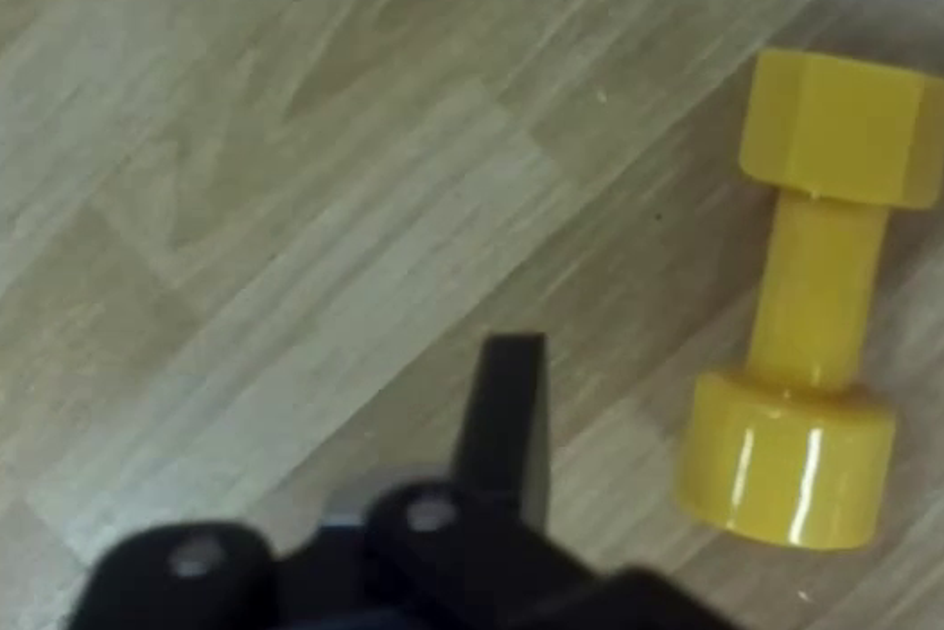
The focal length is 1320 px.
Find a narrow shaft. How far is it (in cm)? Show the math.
Position in the image: (821, 268)
Edge pixels: (798, 387), (833, 202)
Size in the image = √((833 − 798)² + (387 − 202)²) = 188 px
True size ≈ 2.7 cm
Distance = focal length × true size / size in the image = 1320 × 2.7 / 188 = 19.0 cm
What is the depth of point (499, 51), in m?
0.207
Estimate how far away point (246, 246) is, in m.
0.214
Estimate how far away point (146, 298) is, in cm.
21.7
